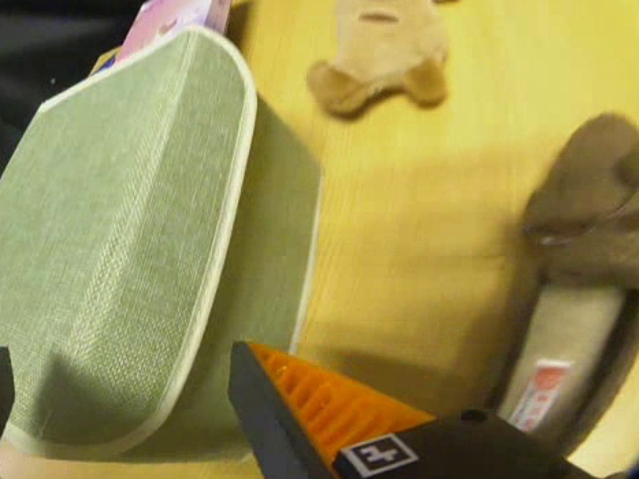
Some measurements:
With the wooden table at (438, 238) as zero, what's the depth of the pink carton at (179, 6)? Use mm. Leave out the unit.
=> 156
Find the distance between the tan plush toy at (381, 22) and the camera. Use mm. Leave out the unit.
=> 343
Is the storage box at (111, 238) farther from the camera than the point at (212, 71), or is it the other way around?
=> point at (212, 71)
closer one? the point at (219, 238) / the point at (126, 281)
=> point at (126, 281)
Distance from camera: which is greater, the point at (288, 49) or the point at (212, 445)?
=> point at (288, 49)
Of the point at (430, 288) and the point at (138, 353), which one is farther from the camera?
=> point at (430, 288)
Find the distance between the wooden table at (438, 238) and the pink carton at (179, 6). Use mm. Leave out the unit.
=> 446
